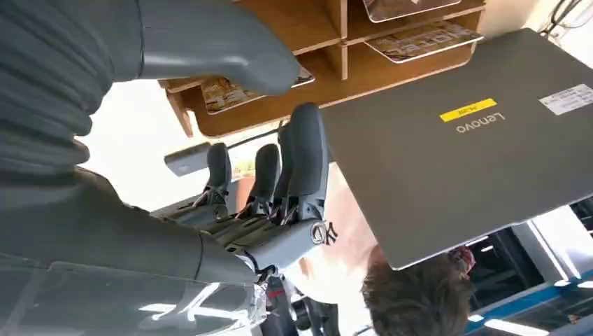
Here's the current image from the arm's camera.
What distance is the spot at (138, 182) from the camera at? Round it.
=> 51 centimetres
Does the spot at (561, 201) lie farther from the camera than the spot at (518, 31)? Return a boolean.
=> false
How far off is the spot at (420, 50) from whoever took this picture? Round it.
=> 16 centimetres
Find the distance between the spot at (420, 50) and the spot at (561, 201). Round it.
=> 25 centimetres
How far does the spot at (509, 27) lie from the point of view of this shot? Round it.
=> 43 centimetres
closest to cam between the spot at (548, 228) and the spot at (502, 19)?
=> the spot at (502, 19)
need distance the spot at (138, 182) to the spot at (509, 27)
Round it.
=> 62 centimetres
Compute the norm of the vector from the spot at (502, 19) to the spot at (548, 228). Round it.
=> 528 centimetres
